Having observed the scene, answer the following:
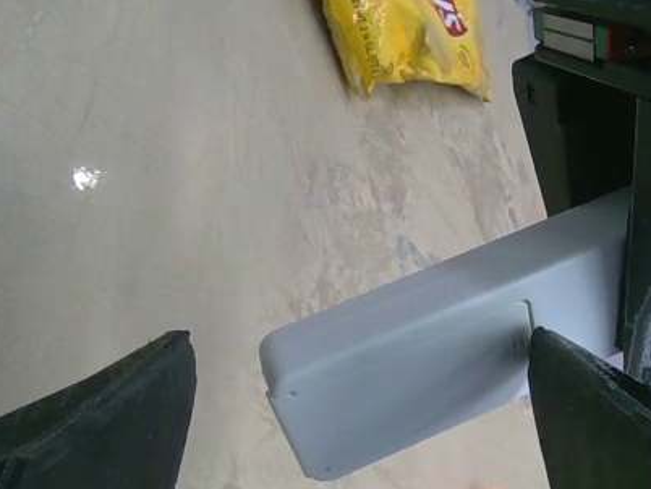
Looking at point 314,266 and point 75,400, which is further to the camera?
point 314,266

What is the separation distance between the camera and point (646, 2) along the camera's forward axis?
0.11m

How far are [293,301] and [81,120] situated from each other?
0.14m

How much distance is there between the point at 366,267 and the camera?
1.326 feet

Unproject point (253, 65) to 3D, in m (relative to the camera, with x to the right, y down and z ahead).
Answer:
(-0.040, -0.100, 0.363)

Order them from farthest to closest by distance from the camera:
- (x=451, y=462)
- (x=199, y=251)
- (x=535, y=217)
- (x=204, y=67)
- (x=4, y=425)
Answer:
(x=535, y=217) → (x=451, y=462) → (x=204, y=67) → (x=199, y=251) → (x=4, y=425)

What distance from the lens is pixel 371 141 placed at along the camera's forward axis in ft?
1.43

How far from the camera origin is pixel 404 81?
1.466 feet

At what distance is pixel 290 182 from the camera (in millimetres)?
366

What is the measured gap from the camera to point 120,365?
4.69 inches

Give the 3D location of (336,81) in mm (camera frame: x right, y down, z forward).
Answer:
(7, -106, 419)

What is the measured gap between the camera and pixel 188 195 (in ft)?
1.01

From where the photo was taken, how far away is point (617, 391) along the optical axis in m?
0.10

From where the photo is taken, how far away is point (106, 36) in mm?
293

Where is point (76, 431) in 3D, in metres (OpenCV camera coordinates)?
(-0.034, 0.026, 0.089)

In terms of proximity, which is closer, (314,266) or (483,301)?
(483,301)

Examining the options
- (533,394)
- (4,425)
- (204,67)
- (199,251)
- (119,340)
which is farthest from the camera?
(204,67)

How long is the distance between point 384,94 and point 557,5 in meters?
0.33

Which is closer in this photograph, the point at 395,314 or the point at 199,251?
the point at 395,314

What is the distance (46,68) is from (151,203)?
0.225 ft

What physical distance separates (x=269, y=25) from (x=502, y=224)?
0.968 feet

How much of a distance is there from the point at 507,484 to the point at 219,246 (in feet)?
1.05

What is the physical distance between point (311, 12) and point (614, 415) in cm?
37.0
